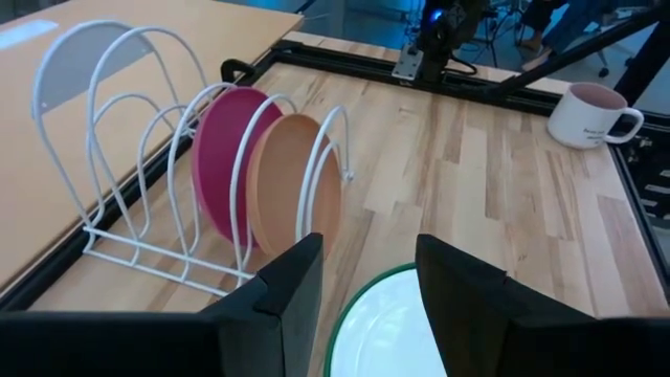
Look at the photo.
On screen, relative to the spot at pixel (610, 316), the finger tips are higher.
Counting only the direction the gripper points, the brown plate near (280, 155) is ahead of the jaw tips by 263 mm.
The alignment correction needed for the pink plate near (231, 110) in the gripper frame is 130 mm left and 12 mm up.
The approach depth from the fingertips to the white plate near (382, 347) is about 192 mm.
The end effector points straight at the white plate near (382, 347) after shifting 37 mm right and 229 mm down.
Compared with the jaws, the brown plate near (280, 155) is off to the left.
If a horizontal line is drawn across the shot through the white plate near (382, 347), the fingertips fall above it.
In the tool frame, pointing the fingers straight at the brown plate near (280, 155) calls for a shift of 75 mm left and 33 mm down.
